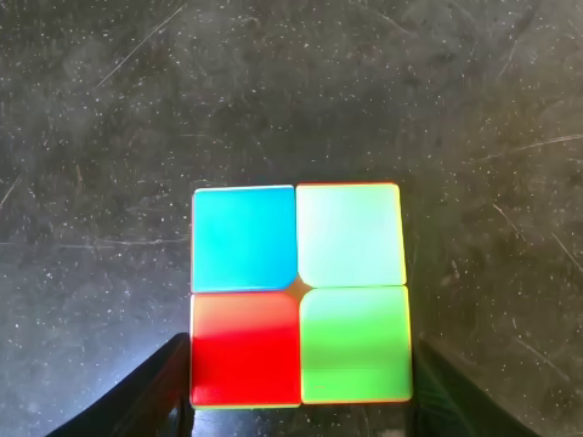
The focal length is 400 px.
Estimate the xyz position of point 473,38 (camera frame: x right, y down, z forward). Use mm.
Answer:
(71, -71, 154)

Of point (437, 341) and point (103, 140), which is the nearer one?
point (437, 341)

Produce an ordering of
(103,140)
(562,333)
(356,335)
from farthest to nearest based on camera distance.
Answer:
(103,140) → (562,333) → (356,335)

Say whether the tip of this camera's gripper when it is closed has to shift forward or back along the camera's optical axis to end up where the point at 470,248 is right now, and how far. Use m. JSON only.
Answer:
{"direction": "forward", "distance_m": 0.038}

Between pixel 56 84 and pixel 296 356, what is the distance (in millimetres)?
146

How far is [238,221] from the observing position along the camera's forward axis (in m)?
0.09

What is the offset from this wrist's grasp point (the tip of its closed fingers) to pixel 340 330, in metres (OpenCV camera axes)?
(0.008, -0.007, -0.013)

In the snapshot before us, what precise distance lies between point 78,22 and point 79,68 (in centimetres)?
2.1

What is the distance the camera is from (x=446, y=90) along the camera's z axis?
0.491 feet

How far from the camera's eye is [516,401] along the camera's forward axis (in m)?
0.13

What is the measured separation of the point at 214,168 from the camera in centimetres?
14.8

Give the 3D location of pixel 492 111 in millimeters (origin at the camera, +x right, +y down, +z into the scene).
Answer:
(75, -40, 147)

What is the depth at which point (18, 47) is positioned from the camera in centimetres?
16.4

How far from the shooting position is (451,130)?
146 mm

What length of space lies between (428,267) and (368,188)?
58mm

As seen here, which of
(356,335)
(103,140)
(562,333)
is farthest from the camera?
(103,140)

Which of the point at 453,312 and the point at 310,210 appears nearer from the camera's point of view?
the point at 310,210

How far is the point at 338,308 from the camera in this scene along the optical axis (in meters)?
0.09

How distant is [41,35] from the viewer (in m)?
0.17

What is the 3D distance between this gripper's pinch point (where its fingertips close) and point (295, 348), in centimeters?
1.4

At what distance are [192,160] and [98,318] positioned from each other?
0.07 metres

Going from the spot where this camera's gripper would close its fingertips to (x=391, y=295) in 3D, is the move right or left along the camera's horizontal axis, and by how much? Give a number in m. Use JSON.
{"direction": "right", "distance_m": 0.019}

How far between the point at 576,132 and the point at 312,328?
0.13 meters

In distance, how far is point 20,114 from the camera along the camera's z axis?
15.8 cm

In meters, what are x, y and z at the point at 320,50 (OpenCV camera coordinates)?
(0.011, -0.066, 0.156)

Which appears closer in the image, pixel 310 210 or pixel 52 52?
pixel 310 210
